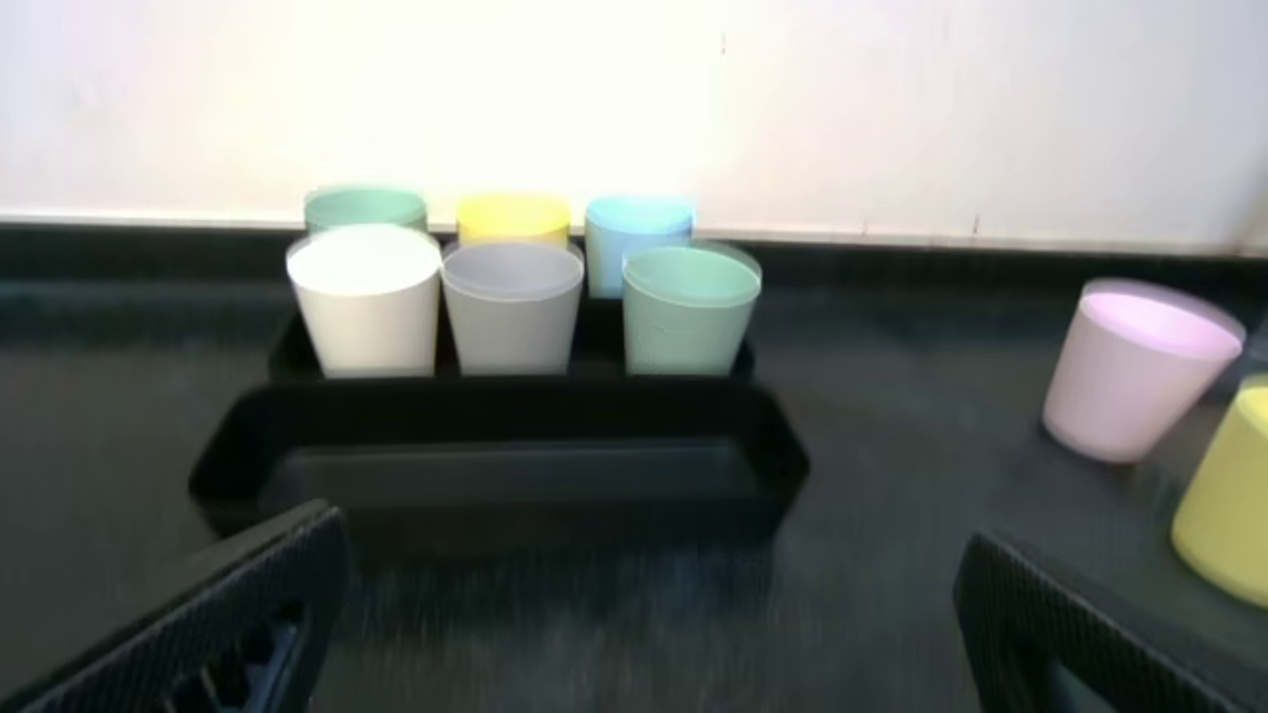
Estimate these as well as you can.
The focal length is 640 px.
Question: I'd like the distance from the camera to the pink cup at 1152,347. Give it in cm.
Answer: 32.8 centimeters

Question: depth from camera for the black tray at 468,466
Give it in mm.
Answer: 328 millimeters

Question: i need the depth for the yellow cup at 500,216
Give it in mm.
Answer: 411 millimeters

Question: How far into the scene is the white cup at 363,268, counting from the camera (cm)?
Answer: 36.0 centimeters

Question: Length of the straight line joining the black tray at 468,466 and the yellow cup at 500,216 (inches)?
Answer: 6.6 inches

